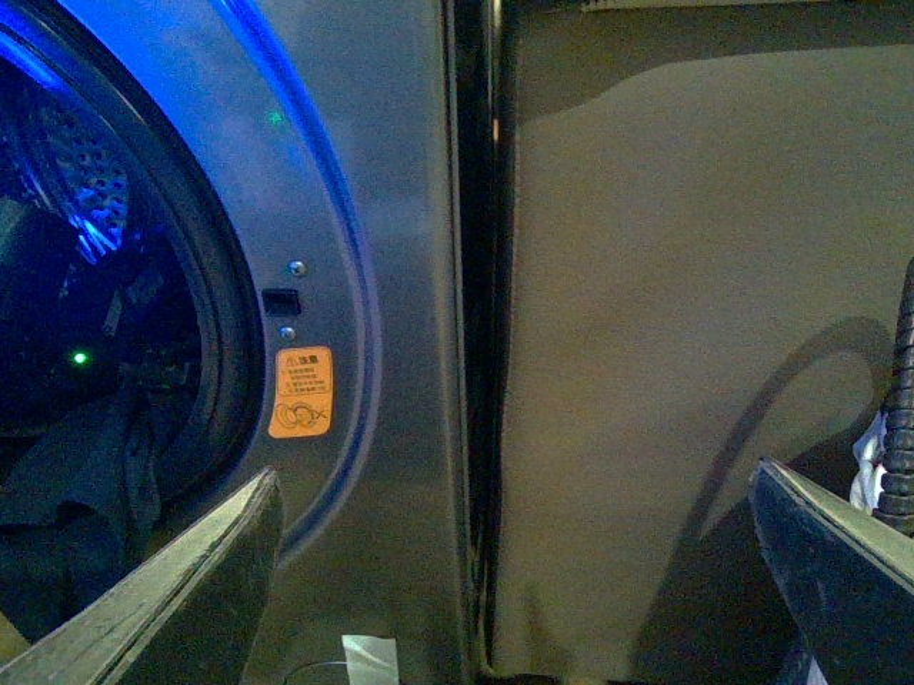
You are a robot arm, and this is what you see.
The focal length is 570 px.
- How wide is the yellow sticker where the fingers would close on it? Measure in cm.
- 3.2 cm
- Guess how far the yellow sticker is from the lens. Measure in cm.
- 32.3 cm
